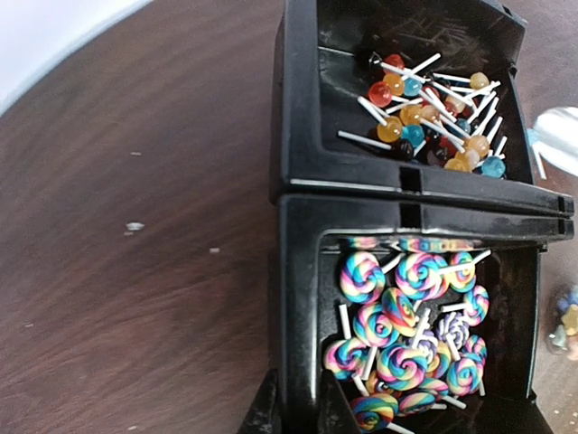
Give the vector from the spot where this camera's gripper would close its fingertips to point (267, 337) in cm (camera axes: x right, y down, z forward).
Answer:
(-1.8, 1.3, 7.9)

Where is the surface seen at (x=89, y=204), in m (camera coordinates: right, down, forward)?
(-0.139, -0.014, 0.173)

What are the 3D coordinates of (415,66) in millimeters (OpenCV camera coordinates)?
(78, -104, 171)

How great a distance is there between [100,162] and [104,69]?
8.0 centimetres

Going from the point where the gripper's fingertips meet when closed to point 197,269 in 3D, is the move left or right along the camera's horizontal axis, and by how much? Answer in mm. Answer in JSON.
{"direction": "left", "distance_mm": 60}

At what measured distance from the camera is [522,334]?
0.142 m

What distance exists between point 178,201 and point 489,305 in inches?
8.22

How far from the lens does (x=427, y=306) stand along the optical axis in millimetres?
164

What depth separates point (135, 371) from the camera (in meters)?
0.165

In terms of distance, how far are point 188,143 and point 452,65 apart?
18.1 cm

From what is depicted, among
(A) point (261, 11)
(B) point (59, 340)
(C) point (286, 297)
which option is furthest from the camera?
(A) point (261, 11)

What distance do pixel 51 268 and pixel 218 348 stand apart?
0.134 m

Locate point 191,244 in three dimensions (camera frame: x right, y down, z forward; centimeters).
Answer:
(-6.2, 1.1, 17.5)

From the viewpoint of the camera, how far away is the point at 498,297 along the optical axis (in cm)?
16.1

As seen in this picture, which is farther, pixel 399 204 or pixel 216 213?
pixel 216 213

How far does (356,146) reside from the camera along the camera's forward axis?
0.535 ft

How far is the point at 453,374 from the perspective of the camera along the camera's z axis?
0.150 meters

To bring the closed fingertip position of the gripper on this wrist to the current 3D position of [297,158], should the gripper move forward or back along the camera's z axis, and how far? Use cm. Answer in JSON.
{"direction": "back", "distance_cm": 2.2}

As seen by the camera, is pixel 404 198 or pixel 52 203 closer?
pixel 404 198

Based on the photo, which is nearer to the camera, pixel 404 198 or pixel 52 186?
pixel 404 198

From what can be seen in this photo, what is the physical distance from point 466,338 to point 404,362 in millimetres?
50

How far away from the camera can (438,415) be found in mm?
146

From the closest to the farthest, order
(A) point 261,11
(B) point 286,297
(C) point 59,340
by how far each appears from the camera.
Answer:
(B) point 286,297 < (C) point 59,340 < (A) point 261,11

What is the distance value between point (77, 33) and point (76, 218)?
0.173 m

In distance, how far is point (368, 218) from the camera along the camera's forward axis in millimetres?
74

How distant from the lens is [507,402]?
138 millimetres

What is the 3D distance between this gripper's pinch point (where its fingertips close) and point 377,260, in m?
0.083
